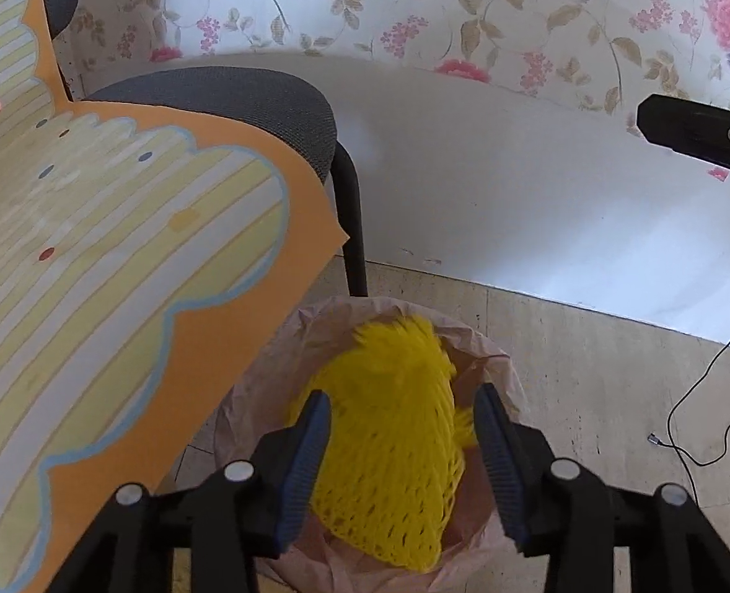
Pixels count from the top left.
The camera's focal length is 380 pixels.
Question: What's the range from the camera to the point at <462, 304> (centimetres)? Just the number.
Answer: 73.6

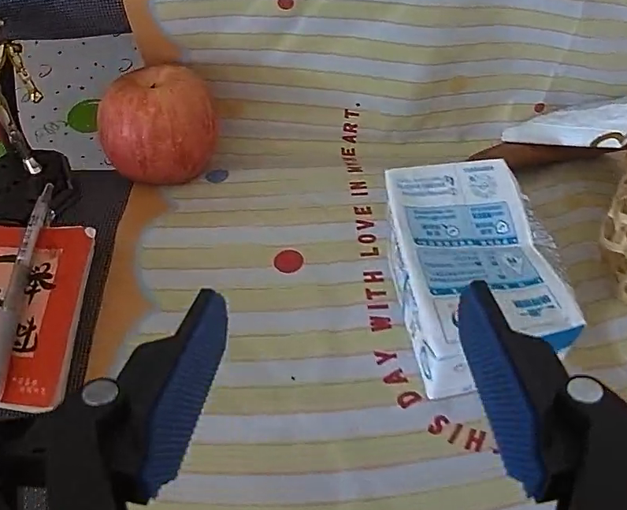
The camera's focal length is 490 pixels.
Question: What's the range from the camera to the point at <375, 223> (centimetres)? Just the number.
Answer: 26.6

